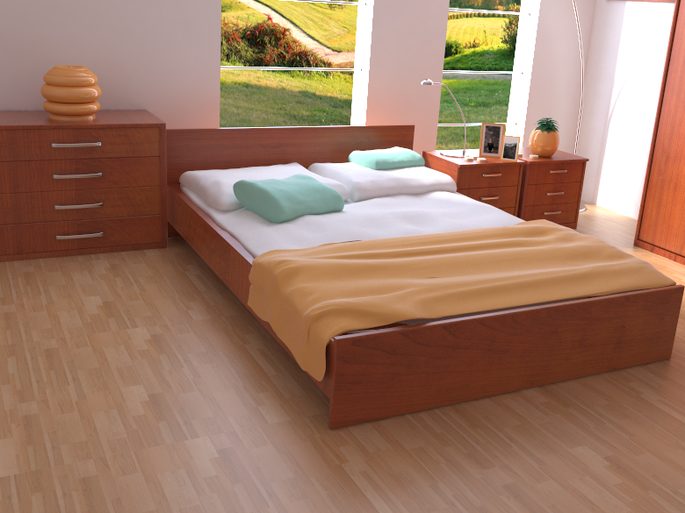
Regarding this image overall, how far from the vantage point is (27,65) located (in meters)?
3.69

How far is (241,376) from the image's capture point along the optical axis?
2.63 meters

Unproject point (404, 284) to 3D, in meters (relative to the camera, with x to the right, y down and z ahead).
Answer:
(0.21, 0.09, 2.61)

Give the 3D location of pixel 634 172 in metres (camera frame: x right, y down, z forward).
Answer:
(1.85, -0.53, 4.90)

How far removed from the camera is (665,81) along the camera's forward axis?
13.3ft

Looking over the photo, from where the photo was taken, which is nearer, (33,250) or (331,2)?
(33,250)

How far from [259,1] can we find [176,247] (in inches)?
120

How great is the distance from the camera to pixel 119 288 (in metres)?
3.32

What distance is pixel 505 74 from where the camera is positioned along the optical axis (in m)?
6.84

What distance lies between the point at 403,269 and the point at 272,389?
62cm

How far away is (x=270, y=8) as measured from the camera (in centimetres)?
622

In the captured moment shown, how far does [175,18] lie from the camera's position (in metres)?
3.92

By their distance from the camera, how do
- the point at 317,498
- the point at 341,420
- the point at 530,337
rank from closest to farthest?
the point at 317,498
the point at 341,420
the point at 530,337

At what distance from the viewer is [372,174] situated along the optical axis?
3865 mm

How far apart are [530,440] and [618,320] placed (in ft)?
2.18

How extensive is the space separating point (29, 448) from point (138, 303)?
1055mm

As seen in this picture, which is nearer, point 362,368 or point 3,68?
point 362,368

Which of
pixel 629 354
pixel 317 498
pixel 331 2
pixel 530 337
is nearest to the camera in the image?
pixel 317 498

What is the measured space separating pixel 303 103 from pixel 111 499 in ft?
16.4

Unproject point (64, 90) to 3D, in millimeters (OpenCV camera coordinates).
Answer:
(-1247, -745, 3480)

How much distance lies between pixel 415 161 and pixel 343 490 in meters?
2.35

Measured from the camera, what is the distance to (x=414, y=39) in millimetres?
4548

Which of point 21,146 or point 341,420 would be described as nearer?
point 341,420
